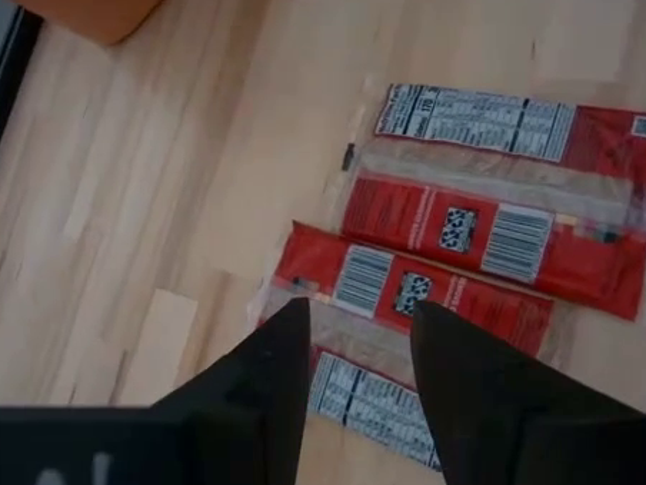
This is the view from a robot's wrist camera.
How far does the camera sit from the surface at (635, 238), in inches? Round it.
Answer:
9 in
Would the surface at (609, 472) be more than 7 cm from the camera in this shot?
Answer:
no
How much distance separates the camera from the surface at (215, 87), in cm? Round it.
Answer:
37 cm
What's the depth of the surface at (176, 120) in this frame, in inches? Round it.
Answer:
15 in
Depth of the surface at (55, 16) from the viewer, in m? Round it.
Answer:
0.37 m
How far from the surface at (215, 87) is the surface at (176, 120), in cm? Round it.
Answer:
4 cm
